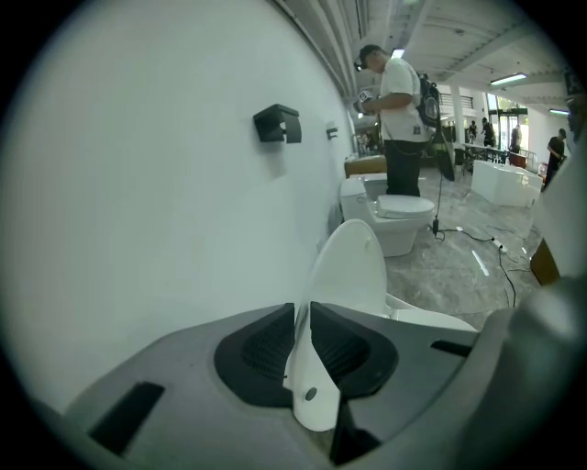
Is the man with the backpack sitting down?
No, he is standing.

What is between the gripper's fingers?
The edge of a white, curved toilet lid or seat appears to be between the fingers.

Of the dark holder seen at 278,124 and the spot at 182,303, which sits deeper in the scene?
dark holder seen at 278,124

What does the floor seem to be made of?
Shiny, marble-like tile

